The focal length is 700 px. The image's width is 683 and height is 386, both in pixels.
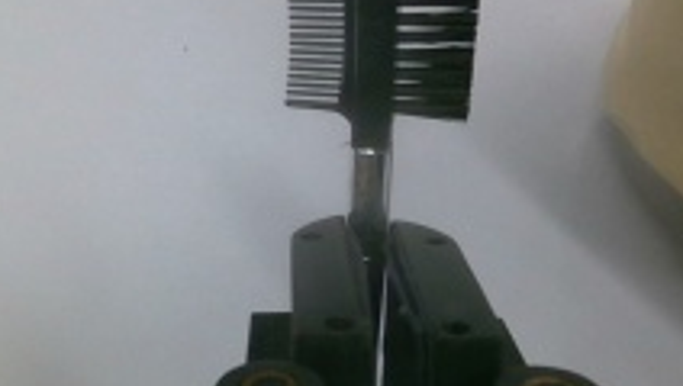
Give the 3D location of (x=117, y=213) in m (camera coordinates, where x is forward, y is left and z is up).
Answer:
(0.199, 0.065, -0.006)

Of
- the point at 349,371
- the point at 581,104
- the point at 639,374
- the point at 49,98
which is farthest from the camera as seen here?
the point at 49,98

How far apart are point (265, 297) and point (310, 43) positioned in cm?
10.7

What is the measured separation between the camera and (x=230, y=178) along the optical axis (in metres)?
0.198

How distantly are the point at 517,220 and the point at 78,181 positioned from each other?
125 mm

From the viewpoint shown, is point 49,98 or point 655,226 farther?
point 49,98

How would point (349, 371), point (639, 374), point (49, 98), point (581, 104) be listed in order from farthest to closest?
point (49, 98)
point (581, 104)
point (639, 374)
point (349, 371)

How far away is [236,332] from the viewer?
18.3 centimetres

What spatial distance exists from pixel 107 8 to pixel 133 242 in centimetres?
7.9

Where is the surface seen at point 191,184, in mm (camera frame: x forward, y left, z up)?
(199, 43, 2)

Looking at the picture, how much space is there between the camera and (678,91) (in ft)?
0.485

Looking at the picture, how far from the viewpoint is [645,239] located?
0.585ft

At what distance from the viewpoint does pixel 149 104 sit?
20.9cm

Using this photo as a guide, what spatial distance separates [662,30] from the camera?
141 mm

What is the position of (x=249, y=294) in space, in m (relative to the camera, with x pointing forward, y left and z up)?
(0.186, 0.025, -0.027)

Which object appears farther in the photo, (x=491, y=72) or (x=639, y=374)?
(x=491, y=72)

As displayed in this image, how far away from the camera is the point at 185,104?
20.7cm

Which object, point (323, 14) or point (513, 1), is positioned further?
point (513, 1)

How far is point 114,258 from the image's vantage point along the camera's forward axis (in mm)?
195

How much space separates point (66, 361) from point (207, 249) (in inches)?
1.97

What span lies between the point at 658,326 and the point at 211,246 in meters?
0.116

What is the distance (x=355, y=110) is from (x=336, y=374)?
0.113 feet

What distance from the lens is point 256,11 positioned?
214 millimetres
